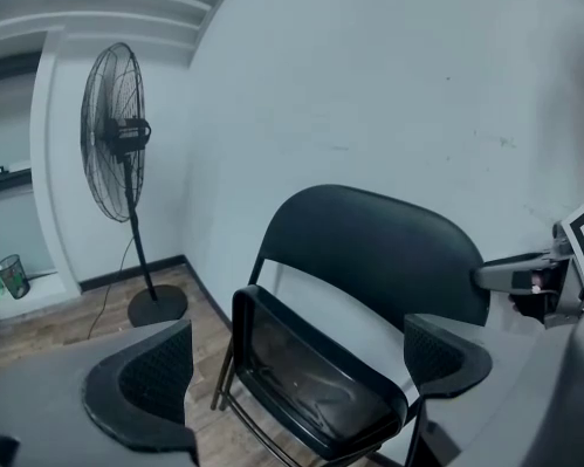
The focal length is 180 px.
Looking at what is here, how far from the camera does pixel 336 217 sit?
0.300 metres

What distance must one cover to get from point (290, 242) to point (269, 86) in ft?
1.452

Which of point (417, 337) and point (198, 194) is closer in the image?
point (417, 337)

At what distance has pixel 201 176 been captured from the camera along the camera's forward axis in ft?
2.703

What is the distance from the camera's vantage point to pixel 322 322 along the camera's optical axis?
437 mm

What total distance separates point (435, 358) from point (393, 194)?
0.869 feet

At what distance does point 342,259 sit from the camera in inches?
11.49

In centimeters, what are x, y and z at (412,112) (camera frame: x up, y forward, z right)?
(19.6, 21.9, 19.3)

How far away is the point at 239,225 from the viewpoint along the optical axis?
635 mm

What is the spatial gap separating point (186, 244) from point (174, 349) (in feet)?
4.621

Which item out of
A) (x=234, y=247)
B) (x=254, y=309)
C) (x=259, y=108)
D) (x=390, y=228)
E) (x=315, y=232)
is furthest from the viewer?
(x=234, y=247)

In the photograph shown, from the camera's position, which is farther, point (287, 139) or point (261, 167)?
point (261, 167)

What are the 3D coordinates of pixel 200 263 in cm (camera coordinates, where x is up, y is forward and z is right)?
(-20.0, 108.7, -60.2)

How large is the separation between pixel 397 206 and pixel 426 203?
0.051m

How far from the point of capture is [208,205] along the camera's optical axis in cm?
81.3

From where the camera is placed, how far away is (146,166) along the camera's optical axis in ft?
3.183

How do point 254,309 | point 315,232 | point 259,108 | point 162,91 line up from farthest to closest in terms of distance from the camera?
1. point 162,91
2. point 259,108
3. point 254,309
4. point 315,232

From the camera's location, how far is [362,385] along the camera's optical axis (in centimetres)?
18.6

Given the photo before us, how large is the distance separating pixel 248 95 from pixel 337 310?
0.687 metres

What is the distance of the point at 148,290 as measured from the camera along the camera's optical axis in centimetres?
102.5

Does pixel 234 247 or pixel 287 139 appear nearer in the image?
pixel 287 139

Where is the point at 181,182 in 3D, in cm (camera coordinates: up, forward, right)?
(36.5, 111.8, -77.9)

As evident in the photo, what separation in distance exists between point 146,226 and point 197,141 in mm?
769
